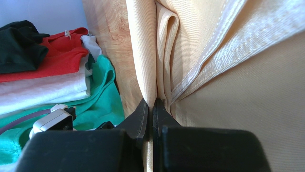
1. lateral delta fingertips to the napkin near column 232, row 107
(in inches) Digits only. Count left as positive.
-1.9
